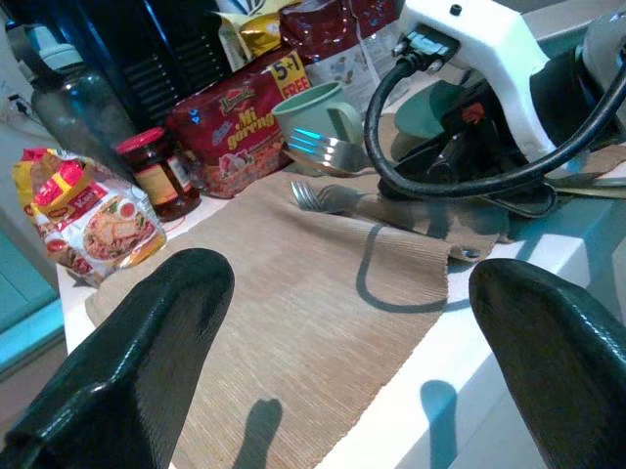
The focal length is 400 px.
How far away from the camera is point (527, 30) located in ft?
0.58

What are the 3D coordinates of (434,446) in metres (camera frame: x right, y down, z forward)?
(0.049, 0.088, 0.164)

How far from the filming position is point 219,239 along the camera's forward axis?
0.39m

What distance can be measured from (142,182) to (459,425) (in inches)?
16.96

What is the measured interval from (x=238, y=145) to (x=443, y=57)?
12.94 inches

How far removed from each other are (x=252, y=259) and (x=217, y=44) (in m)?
0.44

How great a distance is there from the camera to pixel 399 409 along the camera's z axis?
0.17 m

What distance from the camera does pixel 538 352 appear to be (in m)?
0.07

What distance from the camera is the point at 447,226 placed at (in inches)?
10.12

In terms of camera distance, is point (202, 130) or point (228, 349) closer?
point (228, 349)

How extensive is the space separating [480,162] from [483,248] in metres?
0.05

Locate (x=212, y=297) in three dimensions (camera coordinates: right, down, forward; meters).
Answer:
(-0.023, 0.014, 0.088)

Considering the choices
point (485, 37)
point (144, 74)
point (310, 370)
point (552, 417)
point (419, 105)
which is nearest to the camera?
point (552, 417)

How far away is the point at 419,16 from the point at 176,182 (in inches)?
14.88

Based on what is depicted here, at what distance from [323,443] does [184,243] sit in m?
0.30

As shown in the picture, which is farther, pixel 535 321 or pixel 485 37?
pixel 485 37

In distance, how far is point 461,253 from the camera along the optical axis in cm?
22.6

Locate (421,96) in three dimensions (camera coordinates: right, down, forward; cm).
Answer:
(11.1, -14.8, 42.8)

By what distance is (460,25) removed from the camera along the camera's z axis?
0.567 feet

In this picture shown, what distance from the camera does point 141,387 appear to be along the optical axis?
0.06 metres

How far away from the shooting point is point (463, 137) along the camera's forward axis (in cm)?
21.3

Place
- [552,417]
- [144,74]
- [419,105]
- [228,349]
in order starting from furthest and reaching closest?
[144,74], [419,105], [228,349], [552,417]
